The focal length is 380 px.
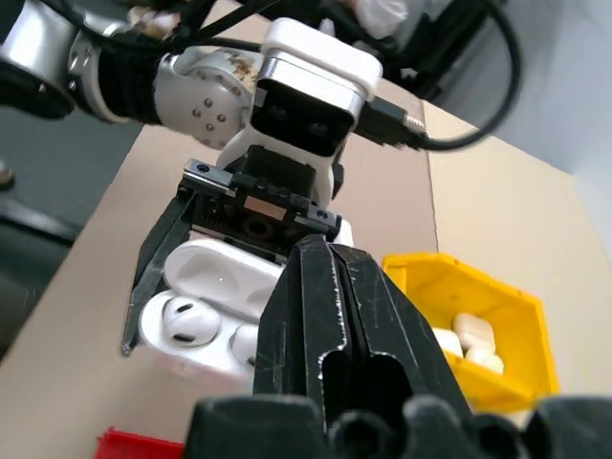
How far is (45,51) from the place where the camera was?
0.751ft

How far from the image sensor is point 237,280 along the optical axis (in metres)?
0.119

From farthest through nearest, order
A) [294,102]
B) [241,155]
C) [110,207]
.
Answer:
[110,207]
[241,155]
[294,102]

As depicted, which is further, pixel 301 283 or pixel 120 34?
pixel 120 34

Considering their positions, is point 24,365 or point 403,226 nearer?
point 24,365

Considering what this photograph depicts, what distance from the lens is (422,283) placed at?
1.280 feet

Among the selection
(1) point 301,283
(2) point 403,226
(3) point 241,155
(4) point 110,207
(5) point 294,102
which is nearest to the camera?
(1) point 301,283

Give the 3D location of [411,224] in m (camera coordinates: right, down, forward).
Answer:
(0.148, -0.006, 0.507)

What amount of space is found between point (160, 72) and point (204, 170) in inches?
4.53

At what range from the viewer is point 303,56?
0.128 m

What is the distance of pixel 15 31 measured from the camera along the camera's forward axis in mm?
222

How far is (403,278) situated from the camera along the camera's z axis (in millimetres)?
376

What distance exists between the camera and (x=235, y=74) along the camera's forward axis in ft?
0.721

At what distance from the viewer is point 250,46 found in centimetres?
21.5

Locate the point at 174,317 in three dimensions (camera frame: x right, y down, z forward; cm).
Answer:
(-3.6, 2.5, 10.7)

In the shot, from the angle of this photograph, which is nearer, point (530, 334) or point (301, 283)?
point (301, 283)

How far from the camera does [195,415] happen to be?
0.157 feet

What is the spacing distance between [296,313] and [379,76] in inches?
4.13

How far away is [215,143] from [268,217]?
4.71 inches

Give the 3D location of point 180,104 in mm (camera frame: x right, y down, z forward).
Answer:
(-77, -79, 238)

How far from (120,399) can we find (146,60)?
0.744 ft

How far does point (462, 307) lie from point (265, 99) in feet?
1.147

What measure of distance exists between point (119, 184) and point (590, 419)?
0.380 metres
